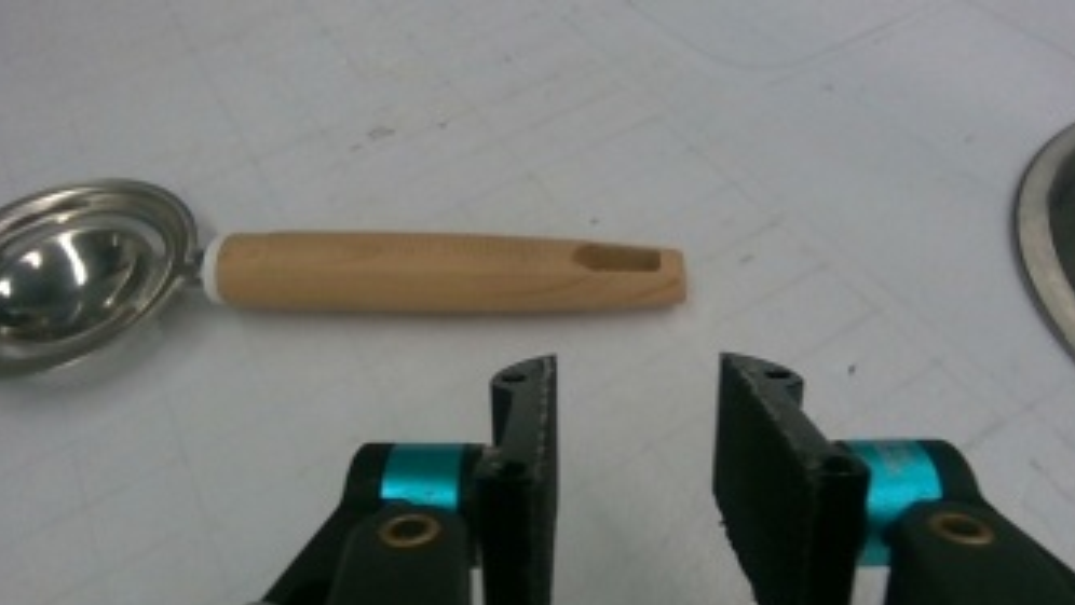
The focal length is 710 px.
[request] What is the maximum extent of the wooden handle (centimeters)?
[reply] 12.0
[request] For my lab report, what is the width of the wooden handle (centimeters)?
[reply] 2.0
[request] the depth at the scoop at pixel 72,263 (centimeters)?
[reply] 19.8
